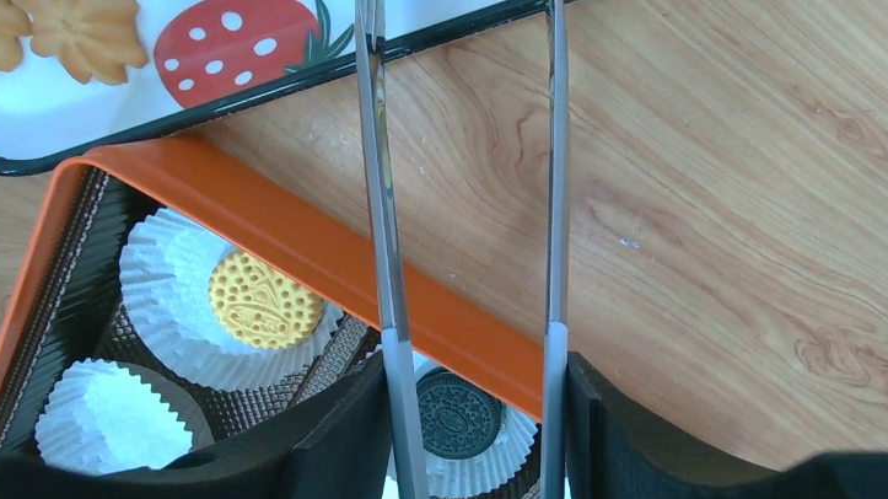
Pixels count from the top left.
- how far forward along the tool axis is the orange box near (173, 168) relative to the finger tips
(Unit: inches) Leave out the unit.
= 2.9
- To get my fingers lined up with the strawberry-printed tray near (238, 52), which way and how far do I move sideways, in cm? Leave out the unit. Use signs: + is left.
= +9.6
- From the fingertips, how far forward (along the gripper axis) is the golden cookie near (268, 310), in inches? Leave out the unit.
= 2.4
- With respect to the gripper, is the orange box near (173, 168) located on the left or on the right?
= left
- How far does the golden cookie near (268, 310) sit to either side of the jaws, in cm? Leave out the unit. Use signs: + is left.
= +9.6
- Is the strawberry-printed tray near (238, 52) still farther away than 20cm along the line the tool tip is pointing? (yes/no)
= No
